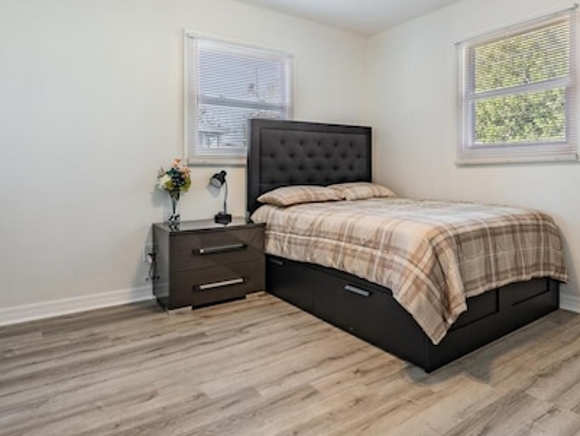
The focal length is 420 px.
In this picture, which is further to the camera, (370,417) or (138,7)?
(138,7)

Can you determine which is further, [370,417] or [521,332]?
[521,332]

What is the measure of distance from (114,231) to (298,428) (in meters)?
2.27

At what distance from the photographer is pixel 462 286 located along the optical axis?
2063 millimetres

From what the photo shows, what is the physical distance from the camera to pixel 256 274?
3.47m

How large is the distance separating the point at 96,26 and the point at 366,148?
267 cm

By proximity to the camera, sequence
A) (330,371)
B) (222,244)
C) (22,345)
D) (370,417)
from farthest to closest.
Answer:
(222,244)
(22,345)
(330,371)
(370,417)

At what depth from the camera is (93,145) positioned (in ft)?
10.7

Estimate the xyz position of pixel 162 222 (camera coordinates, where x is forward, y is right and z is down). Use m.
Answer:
(3.54, -1.00, 0.02)

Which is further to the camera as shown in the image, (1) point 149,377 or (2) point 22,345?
(2) point 22,345

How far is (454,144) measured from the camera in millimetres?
3567

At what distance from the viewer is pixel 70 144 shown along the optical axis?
3189 millimetres

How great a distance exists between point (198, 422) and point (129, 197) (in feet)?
6.80

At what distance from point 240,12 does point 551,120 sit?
9.29 feet

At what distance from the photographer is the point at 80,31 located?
3151 mm

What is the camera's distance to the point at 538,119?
294 centimetres

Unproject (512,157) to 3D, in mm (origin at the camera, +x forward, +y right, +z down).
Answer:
(3088, 1786, -485)

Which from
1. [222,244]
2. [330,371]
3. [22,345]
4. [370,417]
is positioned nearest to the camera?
[370,417]

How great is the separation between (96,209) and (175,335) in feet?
3.94

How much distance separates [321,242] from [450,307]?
1.03 meters

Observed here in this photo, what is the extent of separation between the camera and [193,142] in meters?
3.64

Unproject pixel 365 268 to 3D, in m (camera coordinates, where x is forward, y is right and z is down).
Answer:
(2.43, 0.45, 0.29)

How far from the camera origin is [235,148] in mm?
3857
